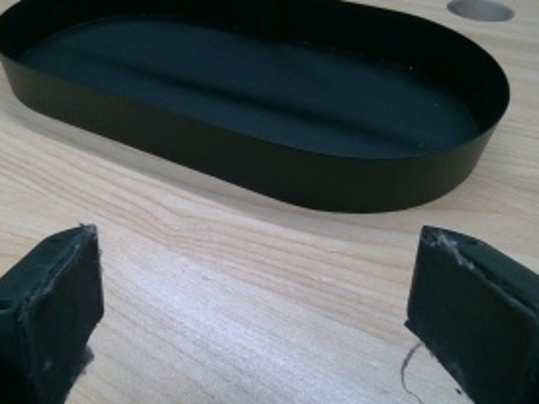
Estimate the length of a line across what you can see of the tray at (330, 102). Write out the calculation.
Real span ≈ 24.5 cm
Edge pixels: (30, 105), (506, 105)
Span in pixels = 506 − 30 = 476 px
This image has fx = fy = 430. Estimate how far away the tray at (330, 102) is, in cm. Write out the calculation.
Distance = focal length × real span / span in pixels = 430 × 24.5 / 476 = 22.1 cm
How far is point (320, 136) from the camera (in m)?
0.224
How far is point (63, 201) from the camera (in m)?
0.194
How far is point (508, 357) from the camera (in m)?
0.069
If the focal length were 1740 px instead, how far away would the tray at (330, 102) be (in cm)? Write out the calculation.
Distance = focal length × real span / span in pixels = 1740 × 24.5 / 476 = 89.6 cm
